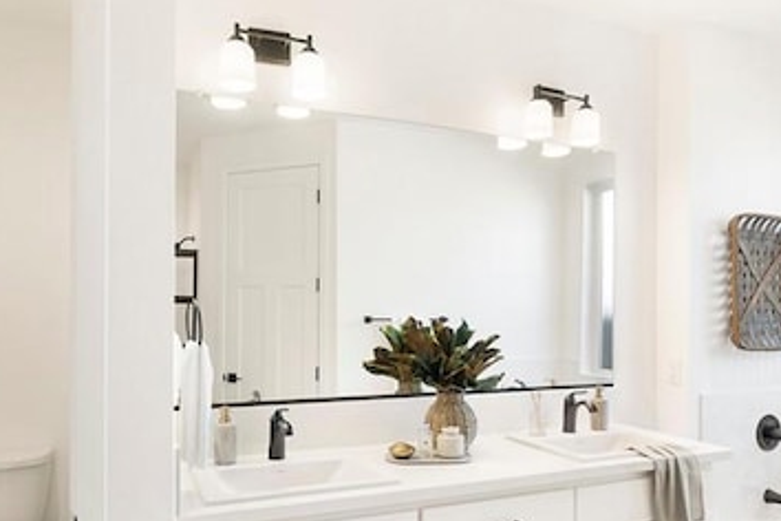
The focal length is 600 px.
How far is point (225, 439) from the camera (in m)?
1.847
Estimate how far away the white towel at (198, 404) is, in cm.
171.3
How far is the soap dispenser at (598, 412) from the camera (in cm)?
236.9
